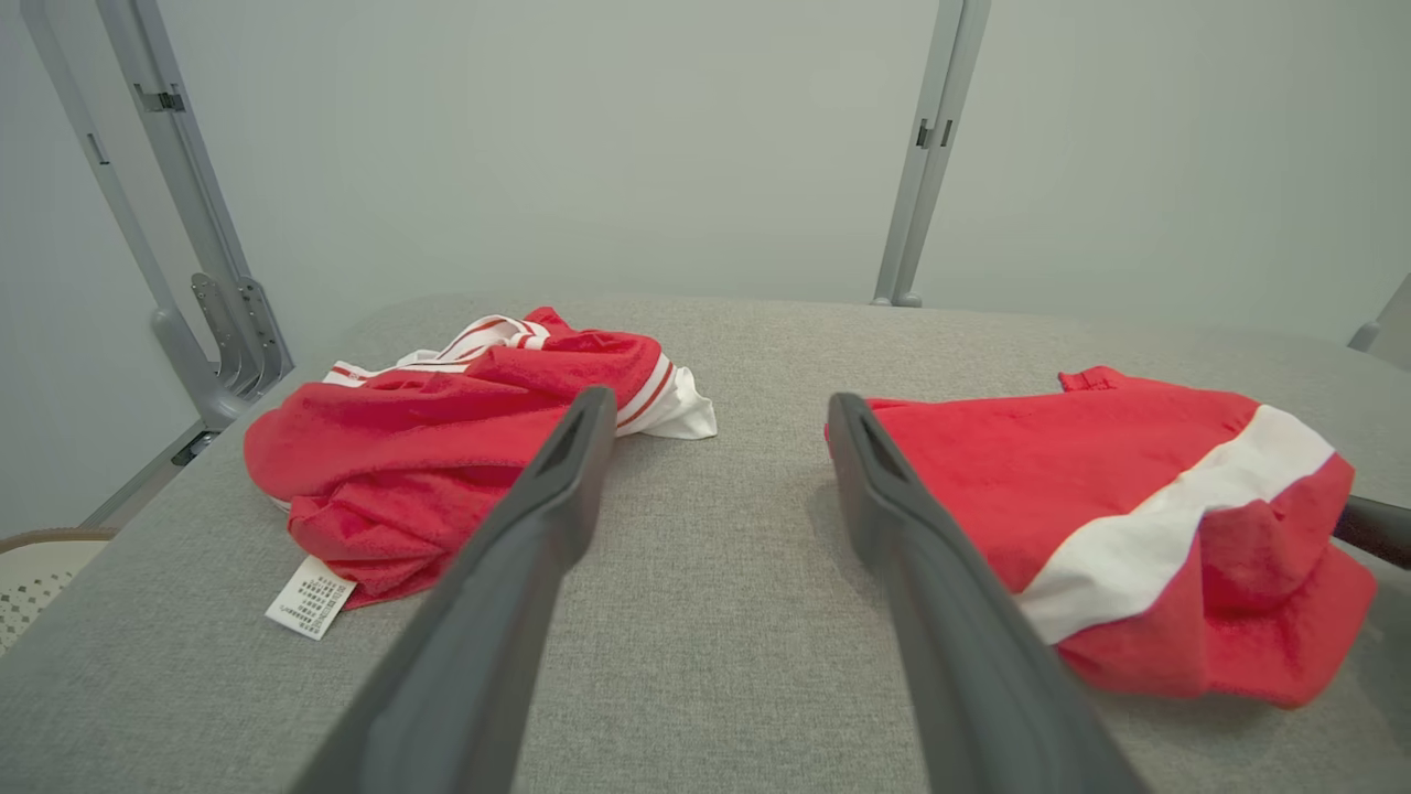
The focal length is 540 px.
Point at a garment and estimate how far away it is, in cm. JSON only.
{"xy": [389, 453], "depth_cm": 22.6}
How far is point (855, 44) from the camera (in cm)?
62.5
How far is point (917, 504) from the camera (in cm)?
7.6
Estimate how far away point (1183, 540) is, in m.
0.181
